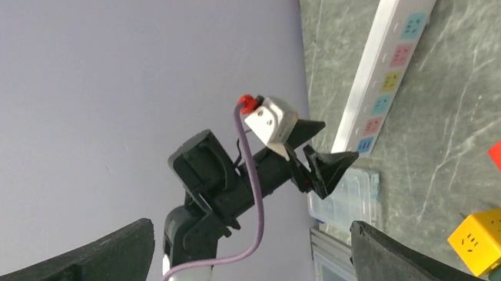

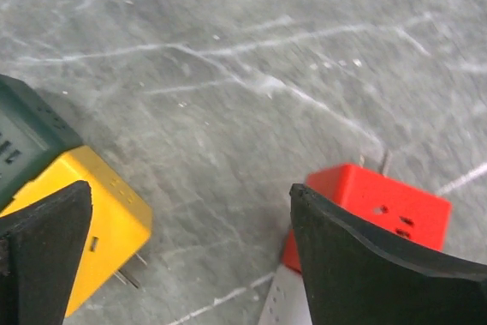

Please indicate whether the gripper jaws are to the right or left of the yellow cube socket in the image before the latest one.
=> left
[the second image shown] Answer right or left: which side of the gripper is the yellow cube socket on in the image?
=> left
